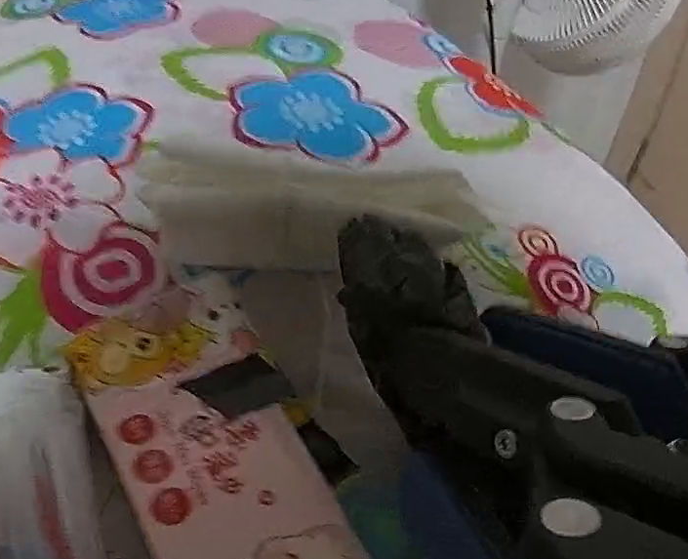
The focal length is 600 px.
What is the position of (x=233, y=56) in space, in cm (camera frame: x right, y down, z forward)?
(-5.5, -12.0, 30.3)

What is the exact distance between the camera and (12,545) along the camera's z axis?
0.108 m

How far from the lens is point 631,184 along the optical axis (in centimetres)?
122.7

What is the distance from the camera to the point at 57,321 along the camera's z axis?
0.178 meters

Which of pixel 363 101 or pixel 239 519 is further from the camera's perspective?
pixel 363 101

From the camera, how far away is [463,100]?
30.0 cm

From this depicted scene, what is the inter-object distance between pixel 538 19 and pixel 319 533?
670mm

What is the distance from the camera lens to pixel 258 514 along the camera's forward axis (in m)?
0.116

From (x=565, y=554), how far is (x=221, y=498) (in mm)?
79

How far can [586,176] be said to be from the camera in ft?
0.892

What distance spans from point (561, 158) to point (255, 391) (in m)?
0.209

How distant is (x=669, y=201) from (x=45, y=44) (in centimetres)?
121.0

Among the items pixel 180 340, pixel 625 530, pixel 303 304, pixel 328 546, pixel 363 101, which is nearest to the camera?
pixel 625 530

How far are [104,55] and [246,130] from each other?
0.110m

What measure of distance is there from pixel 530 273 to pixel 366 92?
128mm

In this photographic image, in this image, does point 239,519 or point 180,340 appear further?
point 180,340

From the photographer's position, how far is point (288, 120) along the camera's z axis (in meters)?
0.266

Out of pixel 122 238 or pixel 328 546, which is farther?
pixel 122 238

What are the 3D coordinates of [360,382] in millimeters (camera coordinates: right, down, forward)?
(6, 31, 180)

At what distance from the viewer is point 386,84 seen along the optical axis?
0.300m

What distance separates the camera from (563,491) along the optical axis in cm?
7.7

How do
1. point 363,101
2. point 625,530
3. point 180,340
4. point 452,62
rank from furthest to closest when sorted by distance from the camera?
1. point 452,62
2. point 363,101
3. point 180,340
4. point 625,530

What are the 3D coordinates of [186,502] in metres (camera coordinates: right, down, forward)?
(-0.031, 0.047, 0.116)
